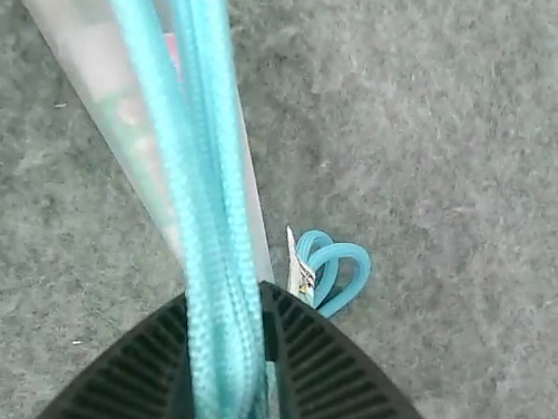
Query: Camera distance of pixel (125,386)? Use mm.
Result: 93 mm.
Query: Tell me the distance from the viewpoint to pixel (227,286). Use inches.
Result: 4.6 in.
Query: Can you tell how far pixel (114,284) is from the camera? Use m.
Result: 0.196 m.
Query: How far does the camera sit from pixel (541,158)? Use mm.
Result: 256 mm.
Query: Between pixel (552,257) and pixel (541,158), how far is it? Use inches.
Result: 2.0 in.
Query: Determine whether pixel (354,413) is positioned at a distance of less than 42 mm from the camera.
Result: No.
